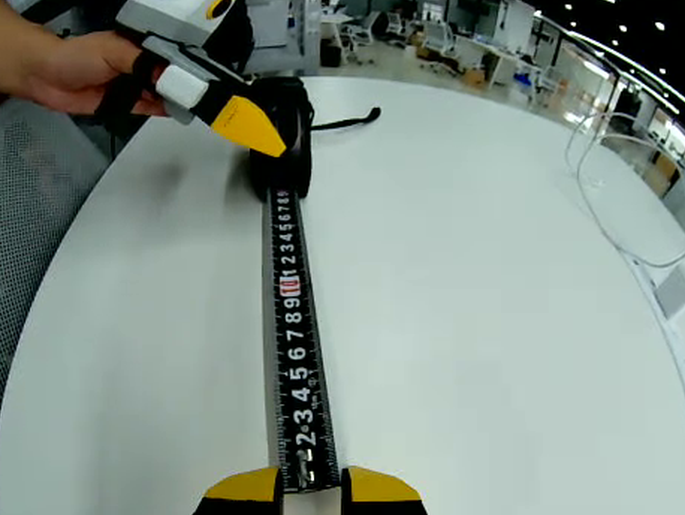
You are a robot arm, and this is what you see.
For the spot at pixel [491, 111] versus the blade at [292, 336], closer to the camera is the blade at [292, 336].
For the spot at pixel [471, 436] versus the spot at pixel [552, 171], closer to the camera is the spot at pixel [471, 436].
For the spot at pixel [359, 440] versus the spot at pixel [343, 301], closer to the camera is the spot at pixel [359, 440].
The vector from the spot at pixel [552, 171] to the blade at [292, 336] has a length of 41 centimeters.
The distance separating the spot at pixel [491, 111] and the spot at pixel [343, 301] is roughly 50 centimeters.
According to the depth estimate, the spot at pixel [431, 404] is 14 centimeters from the camera.
